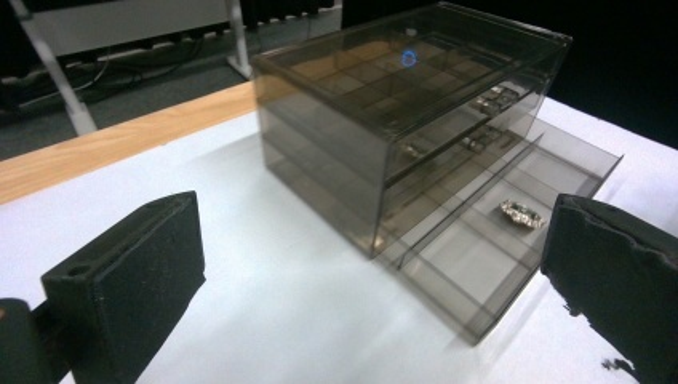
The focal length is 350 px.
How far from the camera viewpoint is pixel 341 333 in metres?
0.209

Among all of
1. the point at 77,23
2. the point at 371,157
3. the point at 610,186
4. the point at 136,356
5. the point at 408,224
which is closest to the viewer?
the point at 136,356

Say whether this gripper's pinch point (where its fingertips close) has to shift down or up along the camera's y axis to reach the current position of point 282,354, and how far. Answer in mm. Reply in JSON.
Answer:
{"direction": "down", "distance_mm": 86}

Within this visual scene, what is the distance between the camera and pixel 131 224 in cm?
7.3

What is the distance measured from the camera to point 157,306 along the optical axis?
0.235 feet

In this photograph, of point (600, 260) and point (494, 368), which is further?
point (494, 368)

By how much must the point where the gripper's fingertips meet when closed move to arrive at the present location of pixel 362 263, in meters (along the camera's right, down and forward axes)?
(0.007, 0.042, 0.131)

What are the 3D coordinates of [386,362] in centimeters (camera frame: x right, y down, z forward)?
(2.7, 9.7, 19.8)

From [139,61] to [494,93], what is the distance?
1.994 meters

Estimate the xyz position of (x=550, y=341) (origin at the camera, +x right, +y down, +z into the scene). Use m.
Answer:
(0.129, 0.091, 0.210)

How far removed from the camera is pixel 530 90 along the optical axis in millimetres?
286

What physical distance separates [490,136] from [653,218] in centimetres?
15.5

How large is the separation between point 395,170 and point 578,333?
0.154 m

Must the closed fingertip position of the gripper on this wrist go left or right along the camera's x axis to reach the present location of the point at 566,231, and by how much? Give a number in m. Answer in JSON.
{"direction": "right", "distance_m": 0.044}

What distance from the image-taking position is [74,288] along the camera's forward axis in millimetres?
55

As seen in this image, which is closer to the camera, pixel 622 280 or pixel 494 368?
pixel 622 280

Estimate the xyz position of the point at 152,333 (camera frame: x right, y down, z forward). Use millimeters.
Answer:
(-38, 29, 70)

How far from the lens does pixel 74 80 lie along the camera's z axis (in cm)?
158.0

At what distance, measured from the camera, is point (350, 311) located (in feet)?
0.720

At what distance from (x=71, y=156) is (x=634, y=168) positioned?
0.550 m

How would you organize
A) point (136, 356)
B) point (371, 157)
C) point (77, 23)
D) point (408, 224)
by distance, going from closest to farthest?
point (136, 356)
point (371, 157)
point (408, 224)
point (77, 23)

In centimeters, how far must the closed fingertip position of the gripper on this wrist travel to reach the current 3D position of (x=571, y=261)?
5.6

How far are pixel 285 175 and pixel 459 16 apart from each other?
22.2 cm

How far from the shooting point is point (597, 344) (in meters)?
0.209

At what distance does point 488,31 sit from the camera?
1.025 feet

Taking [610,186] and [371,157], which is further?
[610,186]

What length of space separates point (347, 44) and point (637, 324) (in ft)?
0.851
